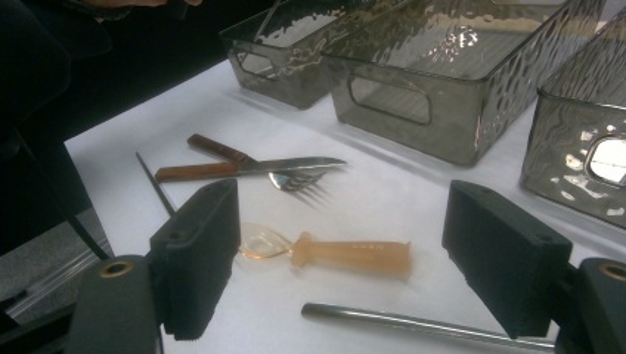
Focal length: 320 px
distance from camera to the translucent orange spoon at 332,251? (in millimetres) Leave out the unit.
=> 216
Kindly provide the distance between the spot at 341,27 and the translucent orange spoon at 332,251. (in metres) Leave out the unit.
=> 0.267
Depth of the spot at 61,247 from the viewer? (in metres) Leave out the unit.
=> 1.303
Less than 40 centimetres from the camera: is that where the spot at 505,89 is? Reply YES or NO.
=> YES
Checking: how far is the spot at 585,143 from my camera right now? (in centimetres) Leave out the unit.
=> 17.5
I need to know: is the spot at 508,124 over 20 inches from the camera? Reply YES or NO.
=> NO
